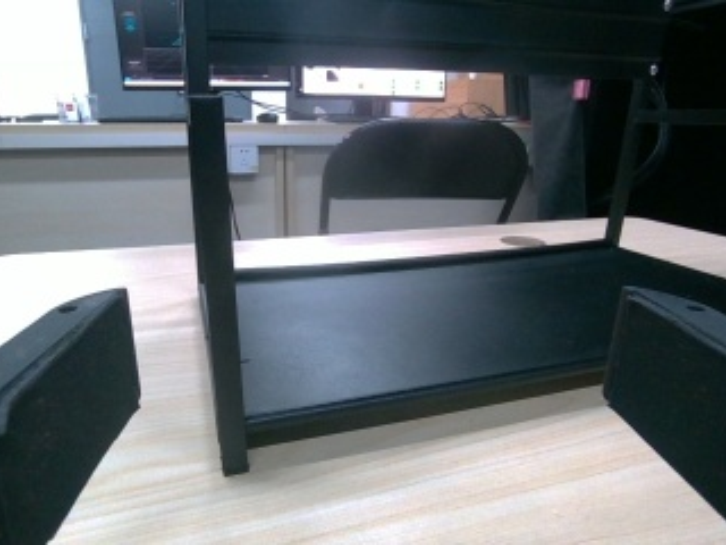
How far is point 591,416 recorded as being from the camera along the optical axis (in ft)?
0.78

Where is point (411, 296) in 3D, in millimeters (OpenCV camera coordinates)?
(33, 16, 345)

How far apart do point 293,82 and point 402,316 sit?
173.6cm

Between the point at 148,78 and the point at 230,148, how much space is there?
47.0cm

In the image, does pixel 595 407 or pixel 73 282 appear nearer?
pixel 595 407

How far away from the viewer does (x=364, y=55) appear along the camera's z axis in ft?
1.08

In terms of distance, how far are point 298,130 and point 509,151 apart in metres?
0.74

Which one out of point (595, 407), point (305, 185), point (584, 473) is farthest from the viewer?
point (305, 185)

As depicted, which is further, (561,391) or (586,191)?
(586,191)

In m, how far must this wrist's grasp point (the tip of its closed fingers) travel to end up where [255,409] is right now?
0.11

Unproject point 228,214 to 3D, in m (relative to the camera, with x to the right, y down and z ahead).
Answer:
(-0.042, -0.018, 0.151)

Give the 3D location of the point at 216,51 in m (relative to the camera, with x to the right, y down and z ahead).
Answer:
(-0.093, -0.140, 0.304)

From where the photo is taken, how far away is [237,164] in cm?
153.1

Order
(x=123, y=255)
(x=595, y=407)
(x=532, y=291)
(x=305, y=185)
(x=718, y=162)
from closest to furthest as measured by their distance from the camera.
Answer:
(x=595, y=407)
(x=532, y=291)
(x=123, y=255)
(x=718, y=162)
(x=305, y=185)

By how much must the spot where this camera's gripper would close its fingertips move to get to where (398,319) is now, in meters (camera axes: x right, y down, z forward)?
(0.021, 0.021, 0.190)

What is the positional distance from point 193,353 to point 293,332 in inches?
2.38

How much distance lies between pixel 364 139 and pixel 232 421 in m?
0.89

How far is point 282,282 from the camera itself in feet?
1.19

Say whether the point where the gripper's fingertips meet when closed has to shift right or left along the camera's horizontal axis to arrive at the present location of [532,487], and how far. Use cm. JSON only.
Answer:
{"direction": "right", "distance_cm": 6.3}

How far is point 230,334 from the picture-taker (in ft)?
0.54

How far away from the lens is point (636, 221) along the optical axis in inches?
26.71

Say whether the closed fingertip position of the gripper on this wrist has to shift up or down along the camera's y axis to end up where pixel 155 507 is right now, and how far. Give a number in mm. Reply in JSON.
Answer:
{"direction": "down", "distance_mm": 75}

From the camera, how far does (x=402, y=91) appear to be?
1.96m

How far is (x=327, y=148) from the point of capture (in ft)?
5.40

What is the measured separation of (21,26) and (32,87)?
367 millimetres

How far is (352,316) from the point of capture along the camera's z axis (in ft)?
1.01
